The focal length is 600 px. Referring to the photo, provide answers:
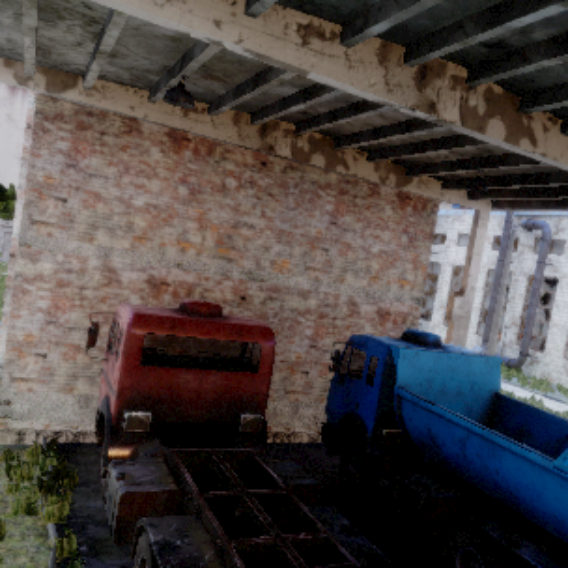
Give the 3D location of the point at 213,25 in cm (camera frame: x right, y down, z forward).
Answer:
(-73, -303, 762)

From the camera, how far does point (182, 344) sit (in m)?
15.8

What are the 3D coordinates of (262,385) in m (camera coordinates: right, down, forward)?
(-0.35, 2.11, 12.44)

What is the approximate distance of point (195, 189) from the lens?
1555cm

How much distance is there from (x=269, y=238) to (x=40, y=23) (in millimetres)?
7183

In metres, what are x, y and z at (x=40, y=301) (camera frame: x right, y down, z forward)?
(-5.18, 0.46, 14.66)

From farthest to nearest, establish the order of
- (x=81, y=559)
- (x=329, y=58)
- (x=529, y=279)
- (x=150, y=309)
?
(x=529, y=279) > (x=150, y=309) > (x=81, y=559) > (x=329, y=58)

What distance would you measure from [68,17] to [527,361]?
35.7 metres

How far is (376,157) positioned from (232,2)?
28.1 feet

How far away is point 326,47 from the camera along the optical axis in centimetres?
811

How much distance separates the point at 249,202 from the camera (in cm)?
1602

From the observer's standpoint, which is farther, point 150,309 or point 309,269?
point 309,269

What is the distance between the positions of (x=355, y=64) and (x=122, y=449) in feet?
25.5

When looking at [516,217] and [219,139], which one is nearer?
[219,139]

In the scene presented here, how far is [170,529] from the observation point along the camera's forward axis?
8.05m

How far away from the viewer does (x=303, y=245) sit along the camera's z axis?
16622 millimetres

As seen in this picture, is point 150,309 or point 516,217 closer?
point 150,309

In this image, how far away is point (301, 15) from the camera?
7960mm

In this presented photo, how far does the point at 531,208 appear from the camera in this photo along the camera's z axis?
1619cm

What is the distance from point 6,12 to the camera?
1035cm

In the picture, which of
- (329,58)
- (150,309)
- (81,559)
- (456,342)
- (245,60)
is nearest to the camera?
(329,58)

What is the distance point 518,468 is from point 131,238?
10.4 metres

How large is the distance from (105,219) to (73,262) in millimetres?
1194
